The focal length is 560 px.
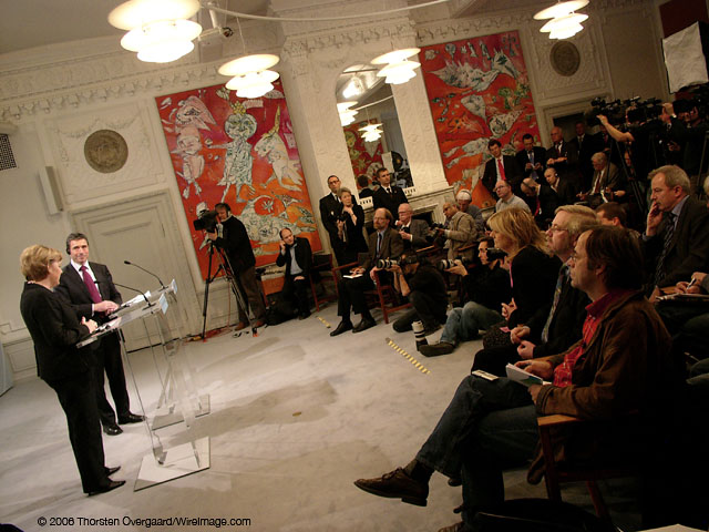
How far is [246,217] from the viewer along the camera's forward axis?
8.43 meters

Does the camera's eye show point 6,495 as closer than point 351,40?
Yes

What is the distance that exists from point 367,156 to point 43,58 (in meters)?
4.89

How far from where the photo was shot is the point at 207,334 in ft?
26.6

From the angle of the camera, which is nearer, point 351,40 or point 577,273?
point 577,273

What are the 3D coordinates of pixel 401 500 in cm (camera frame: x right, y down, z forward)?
(20, 101, 241)

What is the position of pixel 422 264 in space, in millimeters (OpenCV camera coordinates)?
(674, -16, 5527)

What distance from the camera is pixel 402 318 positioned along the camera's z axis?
18.4ft

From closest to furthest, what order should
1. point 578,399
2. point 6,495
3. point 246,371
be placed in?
point 578,399, point 6,495, point 246,371

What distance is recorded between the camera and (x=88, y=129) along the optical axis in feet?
26.2

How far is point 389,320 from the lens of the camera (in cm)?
624

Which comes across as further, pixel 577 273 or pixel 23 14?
pixel 23 14

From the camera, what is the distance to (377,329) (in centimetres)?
596

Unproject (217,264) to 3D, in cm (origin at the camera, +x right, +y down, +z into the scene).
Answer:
(-204, -2, 834)

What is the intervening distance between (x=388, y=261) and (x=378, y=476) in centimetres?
302

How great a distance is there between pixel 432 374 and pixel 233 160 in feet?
17.8

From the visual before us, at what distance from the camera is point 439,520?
234cm

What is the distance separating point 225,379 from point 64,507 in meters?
2.12

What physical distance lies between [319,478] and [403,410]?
81 cm

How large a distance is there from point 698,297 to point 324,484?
2.08m

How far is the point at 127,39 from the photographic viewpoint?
3533mm

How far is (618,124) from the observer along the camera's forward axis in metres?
6.14

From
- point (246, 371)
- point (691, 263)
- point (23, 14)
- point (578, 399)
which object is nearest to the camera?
point (578, 399)
